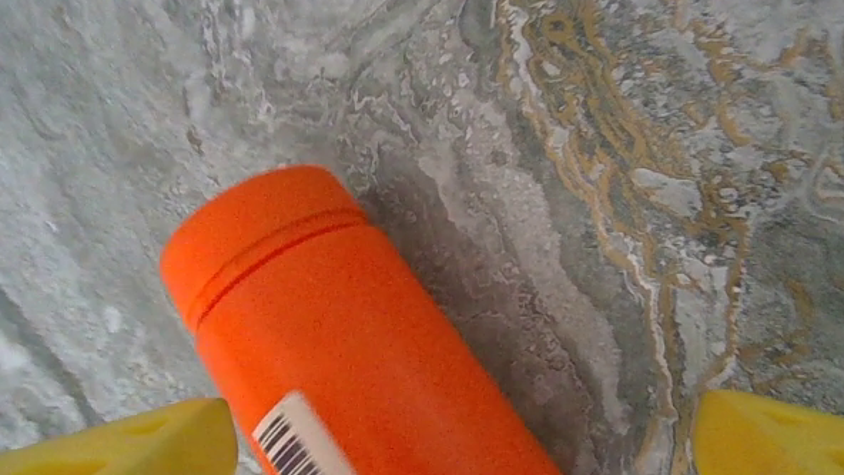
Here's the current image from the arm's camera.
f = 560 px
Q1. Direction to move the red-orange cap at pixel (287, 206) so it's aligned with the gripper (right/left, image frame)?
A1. right

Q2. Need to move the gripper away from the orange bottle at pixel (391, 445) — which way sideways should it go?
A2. right

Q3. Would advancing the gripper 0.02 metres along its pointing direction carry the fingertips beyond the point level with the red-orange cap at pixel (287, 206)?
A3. no

